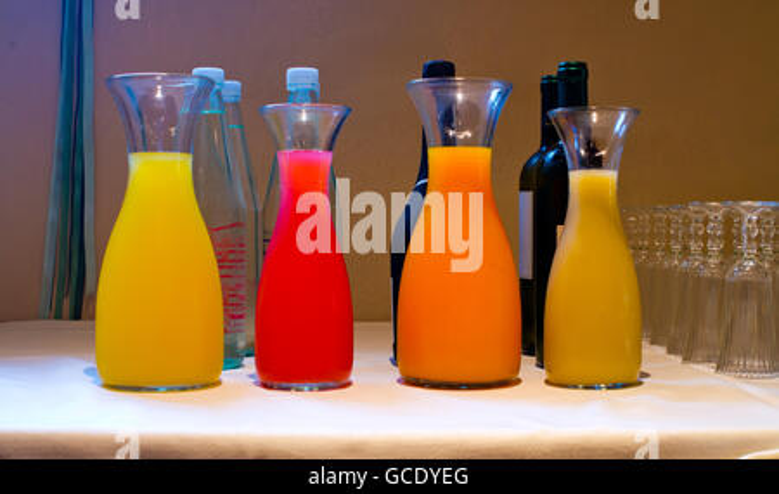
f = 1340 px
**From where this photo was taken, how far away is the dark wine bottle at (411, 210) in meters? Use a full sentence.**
Relative to the camera, the dark wine bottle at (411, 210) sits at a depth of 1.380 metres.

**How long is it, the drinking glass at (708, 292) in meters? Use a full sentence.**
Judging from the image, the drinking glass at (708, 292) is about 0.152 metres long.

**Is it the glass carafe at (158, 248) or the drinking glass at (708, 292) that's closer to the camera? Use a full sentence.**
Of the two, the glass carafe at (158, 248) and the drinking glass at (708, 292), the one nearest the camera is the glass carafe.

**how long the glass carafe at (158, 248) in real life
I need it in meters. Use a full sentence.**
The overall length of the glass carafe at (158, 248) works out to 0.257 metres.

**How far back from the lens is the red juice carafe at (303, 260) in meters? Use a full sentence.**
The camera sees the red juice carafe at (303, 260) at a depth of 1.105 metres.

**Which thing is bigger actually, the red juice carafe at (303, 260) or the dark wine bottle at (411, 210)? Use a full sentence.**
Physically, out of the dark wine bottle at (411, 210) and the red juice carafe at (303, 260), the larger is the dark wine bottle.

